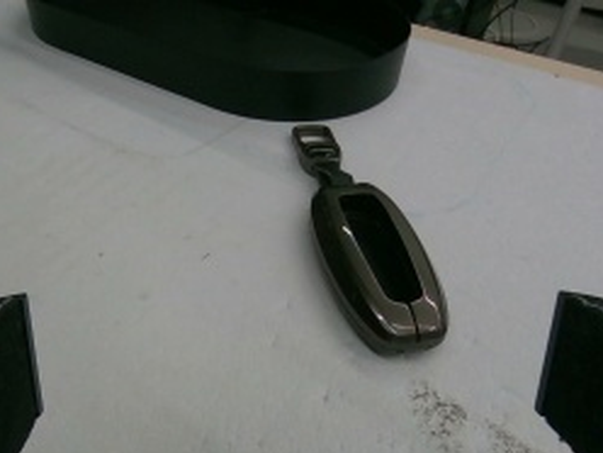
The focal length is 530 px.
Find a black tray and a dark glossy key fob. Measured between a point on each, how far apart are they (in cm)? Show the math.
Black tray: at (331, 54), depth ≈ 36.3 cm
Dark glossy key fob: at (375, 261), depth ≈ 19.6 cm
Gap in the image plane ≈ 15.3 cm
Depth gap = 36.3 - 19.6 = 16.7 cm
Total distance = √(gap in the image plane² + depth gap²) = √(15.3² + 16.7²) = 22.6 cm
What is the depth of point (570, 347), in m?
0.086
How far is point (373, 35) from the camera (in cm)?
36.6
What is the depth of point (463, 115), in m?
0.308
